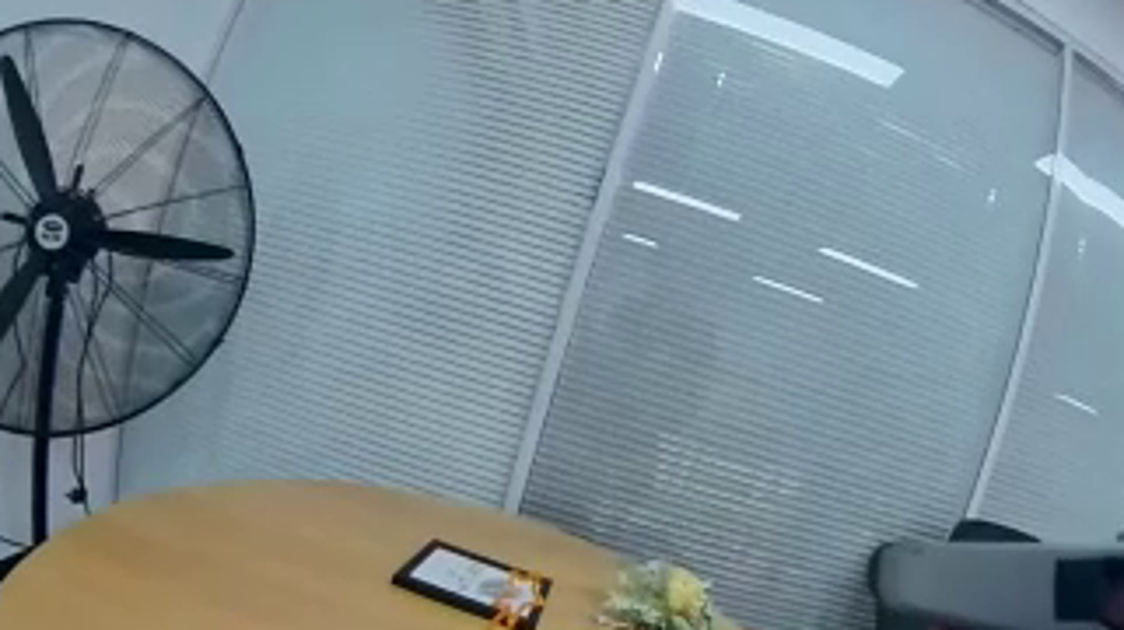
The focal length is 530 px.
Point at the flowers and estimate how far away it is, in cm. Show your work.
Position in the image: (660, 603)
Endpoints: (607, 597), (712, 603)
Size in pixels = sqrt((712 - 607)**2 + (603 - 597)**2) = 105 px
True size ~ 15.5 cm
Distance = focal length * true size / size in pixels = 530 * 15.5 / 105 = 78.2 cm
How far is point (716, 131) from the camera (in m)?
1.11
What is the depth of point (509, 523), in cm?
102.3
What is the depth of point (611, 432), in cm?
115.2
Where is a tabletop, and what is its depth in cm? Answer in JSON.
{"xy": [159, 617], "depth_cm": 40.4}
